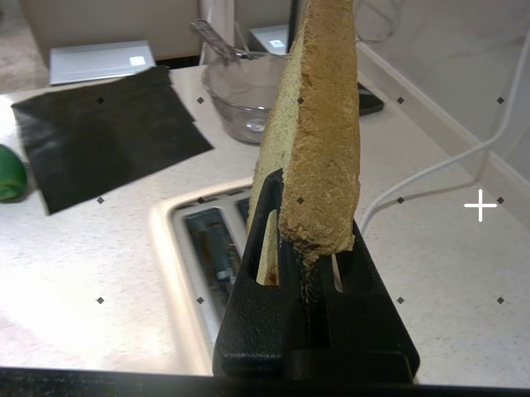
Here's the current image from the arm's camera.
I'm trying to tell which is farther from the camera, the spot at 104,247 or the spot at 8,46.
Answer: the spot at 8,46
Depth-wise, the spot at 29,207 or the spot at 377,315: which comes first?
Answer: the spot at 377,315
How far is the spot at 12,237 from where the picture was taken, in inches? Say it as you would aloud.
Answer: seventeen inches
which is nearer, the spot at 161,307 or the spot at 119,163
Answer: the spot at 161,307
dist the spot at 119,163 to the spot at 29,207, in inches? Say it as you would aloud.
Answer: five inches
